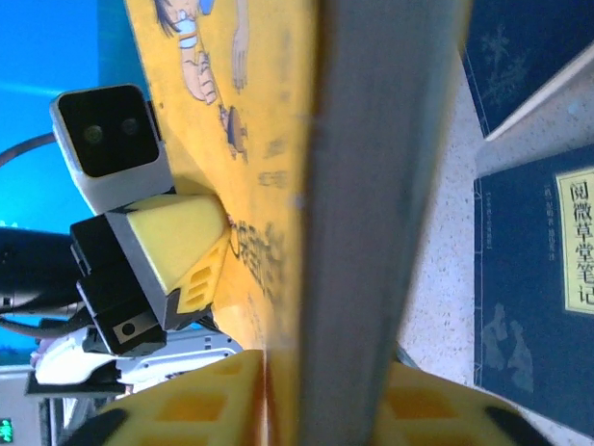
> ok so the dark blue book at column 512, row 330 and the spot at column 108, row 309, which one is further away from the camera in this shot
The dark blue book at column 512, row 330
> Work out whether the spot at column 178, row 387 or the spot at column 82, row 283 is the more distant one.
The spot at column 82, row 283
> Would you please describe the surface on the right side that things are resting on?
It is a light grey, speckled surface.
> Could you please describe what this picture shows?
A yellow illustrated book or similar item is seen very close to the camera with its grey edge blurred, with yellow gripper fingers at the bottom, dark blue books with Chinese writing on a speckled surface to the right, and black, grey and yellow equipment to the left.
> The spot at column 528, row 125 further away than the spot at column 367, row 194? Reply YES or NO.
YES
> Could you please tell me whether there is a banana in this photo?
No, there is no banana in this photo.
